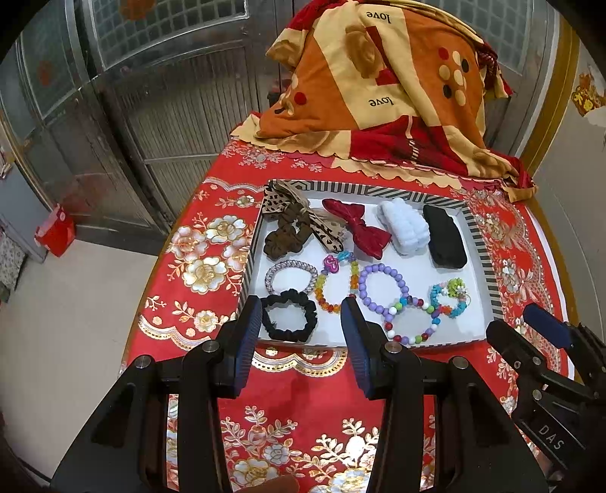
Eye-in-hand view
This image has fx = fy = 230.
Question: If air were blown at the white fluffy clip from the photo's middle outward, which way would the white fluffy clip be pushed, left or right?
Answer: Right

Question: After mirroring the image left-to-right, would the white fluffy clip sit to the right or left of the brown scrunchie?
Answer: Left

